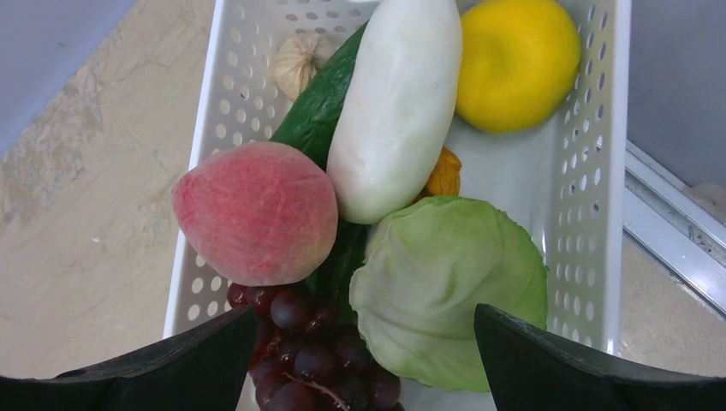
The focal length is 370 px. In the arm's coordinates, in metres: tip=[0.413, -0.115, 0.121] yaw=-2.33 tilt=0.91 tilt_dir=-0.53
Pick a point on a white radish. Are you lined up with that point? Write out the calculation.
White radish: pixel (396, 115)
Spot straight below the gripper: (377, 297)
Gap right in the picture ~ 0.010 m
Gap up in the picture ~ 0.084 m
Picture right, in the arm's axes = (cos(yaw), sin(yaw)) = (cos(-2.33), sin(-2.33)) = (-0.688, -0.725)
Picture up, in the arm's axes = (-sin(yaw), cos(yaw)) = (0.725, -0.688)
Move = gap right * picture right + gap up * picture up = 0.010 * (-0.688, -0.725) + 0.084 * (0.725, -0.688) = (0.054, -0.065) m
Goal = tip + move = (0.413, -0.115) + (0.054, -0.065) = (0.467, -0.180) m
Length of the move = sqrt(0.054**2 + (-0.065)**2) = 0.085 m
Lined up (within 0.02 m)? 0.085 >= 0.02, so no
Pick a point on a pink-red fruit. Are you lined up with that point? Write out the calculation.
Pink-red fruit: pixel (255, 209)
Spot straight below the gripper: (377, 297)
Gap right in the picture ~ -0.045 m
Gap up in the picture ~ 0.037 m
Picture right, in the arm's axes = (cos(yaw), sin(yaw)) = (cos(-2.33), sin(-2.33)) = (-0.688, -0.725)
Picture up, in the arm's axes = (-sin(yaw), cos(yaw)) = (0.725, -0.688)
Move = gap right * picture right + gap up * picture up = -0.045 * (-0.688, -0.725) + 0.037 * (0.725, -0.688) = (0.058, 0.007) m
Goal = tip + move = (0.413, -0.115) + (0.058, 0.007) = (0.471, -0.108) m
Length of the move = sqrt(0.058**2 + 0.007**2) = 0.058 m
Lined up (within 0.02 m)? 0.058 >= 0.02, so no
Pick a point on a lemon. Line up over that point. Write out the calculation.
Lemon: pixel (520, 57)
Spot straight below the gripper: (377, 297)
Gap right in the picture ~ 0.070 m
Gap up in the picture ~ 0.116 m
Picture right, in the arm's axes = (cos(yaw), sin(yaw)) = (cos(-2.33), sin(-2.33)) = (-0.688, -0.725)
Picture up, in the arm's axes = (-sin(yaw), cos(yaw)) = (0.725, -0.688)
Move = gap right * picture right + gap up * picture up = 0.070 * (-0.688, -0.725) + 0.116 * (0.725, -0.688) = (0.036, -0.131) m
Goal = tip + move = (0.413, -0.115) + (0.036, -0.131) = (0.449, -0.246) m
Length of the move = sqrt(0.036**2 + (-0.131)**2) = 0.136 m
Already lined up (within 0.02 m)? 0.136 >= 0.02, so no
